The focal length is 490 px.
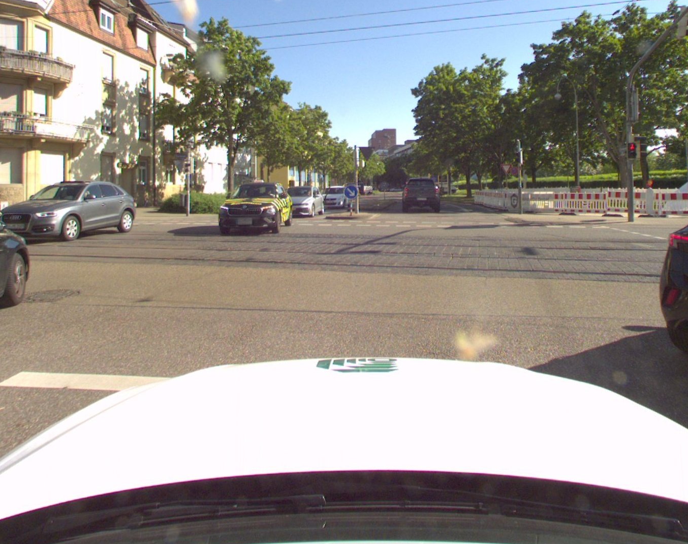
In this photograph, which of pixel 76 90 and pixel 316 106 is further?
pixel 316 106

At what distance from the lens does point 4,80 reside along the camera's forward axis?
2459 cm

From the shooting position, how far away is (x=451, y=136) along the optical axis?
45120mm

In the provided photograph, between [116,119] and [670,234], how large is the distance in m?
36.0

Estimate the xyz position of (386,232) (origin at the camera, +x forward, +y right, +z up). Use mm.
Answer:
(14286, 1224, 1143)

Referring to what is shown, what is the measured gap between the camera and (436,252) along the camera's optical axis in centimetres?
968

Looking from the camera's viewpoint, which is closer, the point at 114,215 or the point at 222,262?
the point at 222,262

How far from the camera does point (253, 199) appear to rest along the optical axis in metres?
14.6

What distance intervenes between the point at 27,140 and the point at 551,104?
31675mm

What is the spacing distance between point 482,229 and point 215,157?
130 feet

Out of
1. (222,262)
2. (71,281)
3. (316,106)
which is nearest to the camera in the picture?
(71,281)

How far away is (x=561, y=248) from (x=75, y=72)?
98.5ft

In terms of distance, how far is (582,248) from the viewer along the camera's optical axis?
1018 cm

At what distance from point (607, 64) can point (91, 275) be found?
30612 millimetres

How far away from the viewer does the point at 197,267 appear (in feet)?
28.1

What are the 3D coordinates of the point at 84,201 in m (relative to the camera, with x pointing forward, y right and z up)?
(13.51, -7.16, 1.92)

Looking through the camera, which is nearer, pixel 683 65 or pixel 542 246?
pixel 542 246

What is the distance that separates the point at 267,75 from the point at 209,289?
29.8 meters

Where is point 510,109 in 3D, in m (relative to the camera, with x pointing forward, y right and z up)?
(35.77, 12.70, 12.14)

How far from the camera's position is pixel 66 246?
39.3 feet

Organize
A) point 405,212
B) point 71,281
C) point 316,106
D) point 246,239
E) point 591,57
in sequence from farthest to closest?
1. point 316,106
2. point 591,57
3. point 405,212
4. point 246,239
5. point 71,281

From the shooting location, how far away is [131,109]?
3457 centimetres

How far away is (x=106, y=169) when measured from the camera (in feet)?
108
